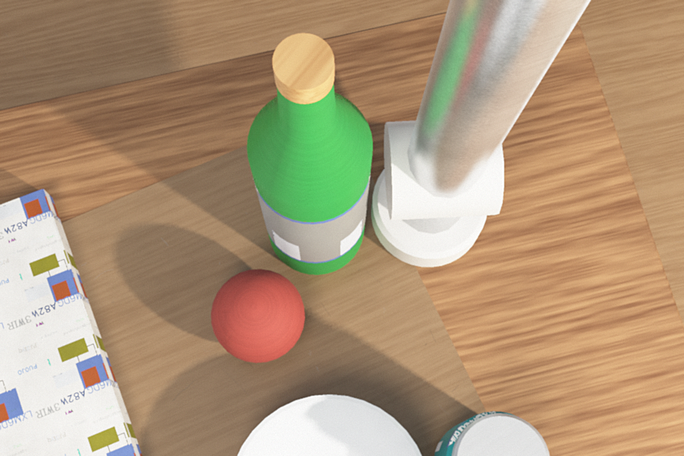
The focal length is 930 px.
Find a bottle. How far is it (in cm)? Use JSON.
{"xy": [311, 161], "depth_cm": 52.1}
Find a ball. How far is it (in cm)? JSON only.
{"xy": [258, 315], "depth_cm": 65.2}
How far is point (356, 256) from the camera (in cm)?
73.5
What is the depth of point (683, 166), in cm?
148.8
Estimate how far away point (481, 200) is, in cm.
61.5
